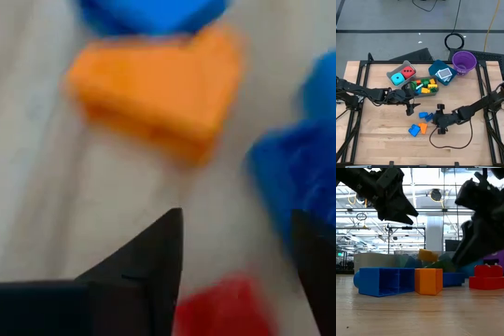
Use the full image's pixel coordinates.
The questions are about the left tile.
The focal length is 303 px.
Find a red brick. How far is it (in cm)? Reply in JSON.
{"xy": [222, 306], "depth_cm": 11.3}
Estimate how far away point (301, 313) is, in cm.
11.9
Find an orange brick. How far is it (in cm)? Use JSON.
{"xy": [160, 85], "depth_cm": 11.2}
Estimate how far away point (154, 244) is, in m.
0.076
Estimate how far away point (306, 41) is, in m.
0.168
